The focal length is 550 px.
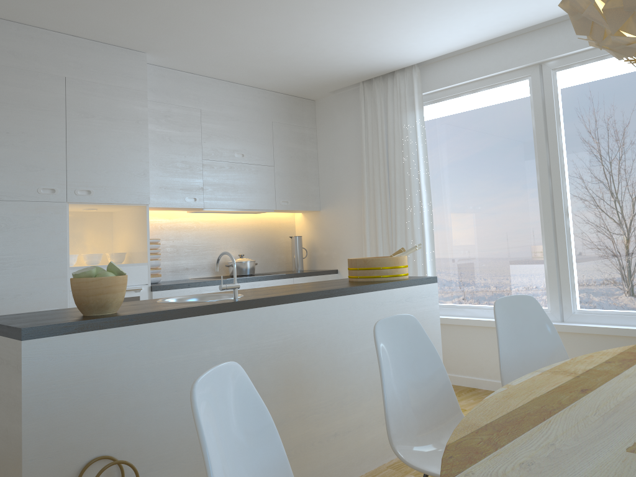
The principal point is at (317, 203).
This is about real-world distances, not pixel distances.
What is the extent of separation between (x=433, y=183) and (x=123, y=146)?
2.56 meters

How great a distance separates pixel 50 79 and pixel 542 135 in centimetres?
349

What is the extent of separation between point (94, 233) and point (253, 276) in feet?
4.41

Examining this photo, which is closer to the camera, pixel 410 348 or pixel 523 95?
pixel 410 348

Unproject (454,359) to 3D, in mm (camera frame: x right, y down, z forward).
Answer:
(1121, 1273, 4500)

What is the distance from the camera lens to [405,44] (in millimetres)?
4257

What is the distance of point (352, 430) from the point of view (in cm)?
278

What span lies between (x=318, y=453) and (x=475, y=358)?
2170 mm

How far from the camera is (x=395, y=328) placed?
1.98 m

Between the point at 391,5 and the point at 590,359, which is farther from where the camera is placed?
the point at 391,5

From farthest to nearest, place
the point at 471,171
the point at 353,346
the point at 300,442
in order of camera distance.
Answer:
the point at 471,171
the point at 353,346
the point at 300,442

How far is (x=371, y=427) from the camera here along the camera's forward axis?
9.45ft

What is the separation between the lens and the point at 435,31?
13.2 feet

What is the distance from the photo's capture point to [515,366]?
2386mm

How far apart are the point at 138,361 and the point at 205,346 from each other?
293 millimetres

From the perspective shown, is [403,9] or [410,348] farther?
[403,9]

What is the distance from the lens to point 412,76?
4.83 meters

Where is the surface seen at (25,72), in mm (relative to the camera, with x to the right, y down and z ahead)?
(-1882, -847, 3540)

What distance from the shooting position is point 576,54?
12.9ft

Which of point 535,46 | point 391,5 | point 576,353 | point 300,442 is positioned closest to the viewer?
point 300,442

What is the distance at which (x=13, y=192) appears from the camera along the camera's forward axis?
342 cm

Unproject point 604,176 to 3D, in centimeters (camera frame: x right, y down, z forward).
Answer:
(199, -19, 382)

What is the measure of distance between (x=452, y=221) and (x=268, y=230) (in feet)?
6.27
